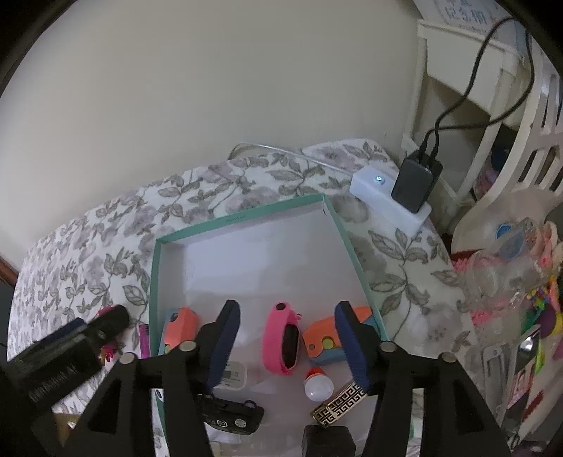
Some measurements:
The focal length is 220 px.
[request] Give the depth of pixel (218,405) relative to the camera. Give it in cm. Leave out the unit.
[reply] 15.1
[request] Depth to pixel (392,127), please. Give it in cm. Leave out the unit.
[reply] 37.6
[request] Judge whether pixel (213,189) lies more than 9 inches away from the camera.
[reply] Yep
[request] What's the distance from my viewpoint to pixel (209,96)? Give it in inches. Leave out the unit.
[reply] 11.5
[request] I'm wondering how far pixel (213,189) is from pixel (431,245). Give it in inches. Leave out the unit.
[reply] 13.2
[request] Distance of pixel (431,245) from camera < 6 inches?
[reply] Nope
